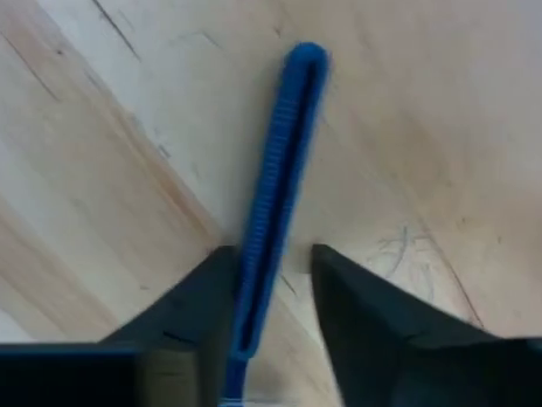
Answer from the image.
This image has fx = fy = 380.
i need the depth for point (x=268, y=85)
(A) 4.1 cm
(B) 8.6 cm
(B)
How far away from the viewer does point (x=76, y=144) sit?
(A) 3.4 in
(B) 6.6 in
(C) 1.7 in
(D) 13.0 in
(A)
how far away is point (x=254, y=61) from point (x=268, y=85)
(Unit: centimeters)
0.6 cm
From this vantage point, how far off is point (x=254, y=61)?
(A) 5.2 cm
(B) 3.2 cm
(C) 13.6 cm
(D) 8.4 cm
(D)
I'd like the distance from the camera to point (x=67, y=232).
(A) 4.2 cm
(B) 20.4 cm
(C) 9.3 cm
(C)
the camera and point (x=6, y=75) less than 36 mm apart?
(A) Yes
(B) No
(B)
